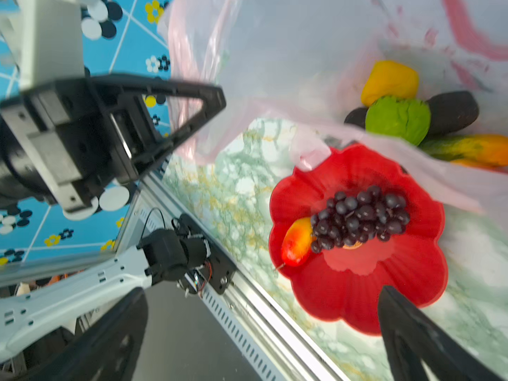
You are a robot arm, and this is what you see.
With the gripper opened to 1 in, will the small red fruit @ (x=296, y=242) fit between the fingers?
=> no
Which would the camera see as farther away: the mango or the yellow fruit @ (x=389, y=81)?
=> the yellow fruit
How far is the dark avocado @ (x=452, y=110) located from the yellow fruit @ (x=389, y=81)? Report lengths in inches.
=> about 3.2 in
